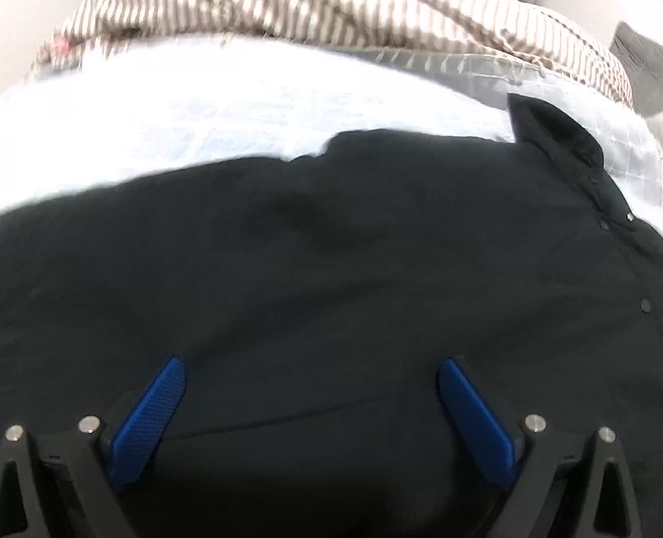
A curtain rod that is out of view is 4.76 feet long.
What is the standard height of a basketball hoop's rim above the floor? 10 feet (about 3.05 m)
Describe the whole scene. A black collared shirt with buttons is spread out across most of the view, with pale cloth and a striped fabric behind it. Two gripper fingers with blue pads reach in from the bottom edge.
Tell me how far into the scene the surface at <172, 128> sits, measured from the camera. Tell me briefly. 19.4 cm or so.
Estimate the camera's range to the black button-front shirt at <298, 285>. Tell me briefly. Somewhere near 12.8 cm.
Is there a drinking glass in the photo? No, there isn't.
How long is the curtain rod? 4.76 feet
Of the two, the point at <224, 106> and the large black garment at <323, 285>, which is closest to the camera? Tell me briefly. Pretty sure it's the large black garment.
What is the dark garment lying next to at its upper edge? It is lying next to a pale, whitish cloth.
